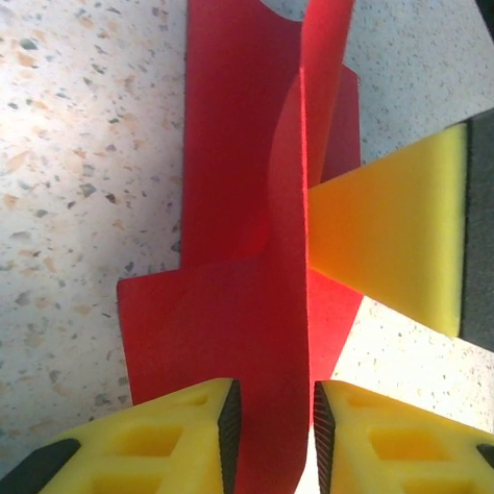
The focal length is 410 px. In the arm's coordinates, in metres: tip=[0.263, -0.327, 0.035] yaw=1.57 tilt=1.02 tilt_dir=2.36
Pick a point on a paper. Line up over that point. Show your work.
Paper: at (241, 323)
Going straight down, the gripper lands at: (208, 386)
Offset right in the picture ≈ -0.007 m (measured parallel to the ground, though from here the point appears right of the landing spot)
Offset up in the picture ≈ 0.017 m
Picture right, in the arm's axes = (cos(yaw), sin(yaw)) = (cos(1.57), sin(1.57)) = (0.001, 1.000)
Picture up, in the arm's axes = (-sin(yaw), cos(yaw)) = (-1.000, 0.001)
Move = offset right × picture right + offset up × picture up = -0.007 × (0.001, 1.000) + 0.017 × (-1.000, 0.001) = (-0.017, -0.007) m
New position = tip + move = (0.263, -0.327) + (-0.017, -0.007) = (0.246, -0.334) m
Distance to move = √((-0.017)² + (-0.007)²) = 0.018 m
Lined up before the move (within 0.02 m)? 0.018 < 0.02, so yes
